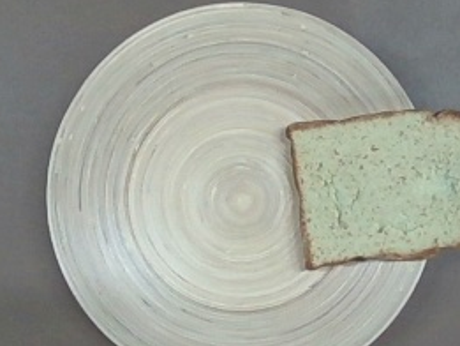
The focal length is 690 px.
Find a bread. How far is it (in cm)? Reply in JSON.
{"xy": [388, 189], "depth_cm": 50.8}
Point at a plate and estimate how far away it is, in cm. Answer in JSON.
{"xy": [173, 200], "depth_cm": 55.9}
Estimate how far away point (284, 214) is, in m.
0.56
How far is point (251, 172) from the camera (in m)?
0.56
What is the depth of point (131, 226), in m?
0.56
